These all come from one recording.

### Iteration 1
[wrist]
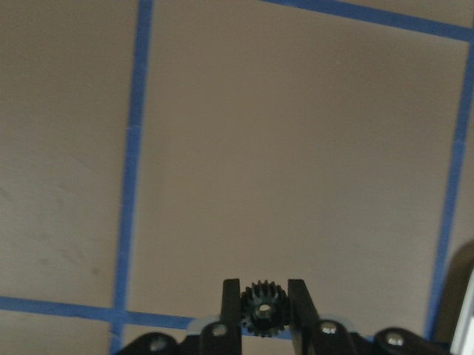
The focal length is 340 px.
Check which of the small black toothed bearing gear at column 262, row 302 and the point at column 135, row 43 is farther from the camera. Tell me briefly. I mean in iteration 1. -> Looks like the point at column 135, row 43.

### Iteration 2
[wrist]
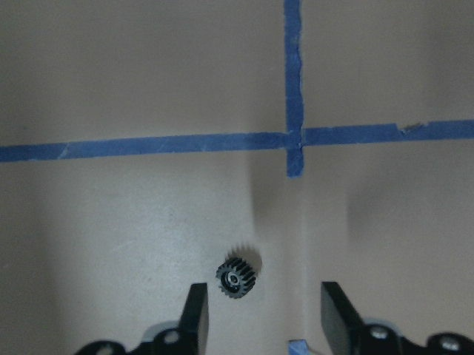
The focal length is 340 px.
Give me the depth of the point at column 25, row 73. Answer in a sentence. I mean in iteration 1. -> It's 231 millimetres away.
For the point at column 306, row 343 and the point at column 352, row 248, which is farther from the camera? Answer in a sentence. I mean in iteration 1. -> The point at column 352, row 248 is more distant.
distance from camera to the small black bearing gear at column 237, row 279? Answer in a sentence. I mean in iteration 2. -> That's 202 millimetres.
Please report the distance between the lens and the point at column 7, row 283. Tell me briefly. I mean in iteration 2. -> Estimated at 229 millimetres.
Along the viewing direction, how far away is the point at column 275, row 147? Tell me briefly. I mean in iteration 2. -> 196 millimetres, roughly.
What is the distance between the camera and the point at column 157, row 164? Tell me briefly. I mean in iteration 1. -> About 244 millimetres from the camera.
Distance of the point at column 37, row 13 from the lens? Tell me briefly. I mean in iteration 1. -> Estimated at 227 millimetres.
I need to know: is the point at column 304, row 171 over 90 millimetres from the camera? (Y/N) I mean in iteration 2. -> Y
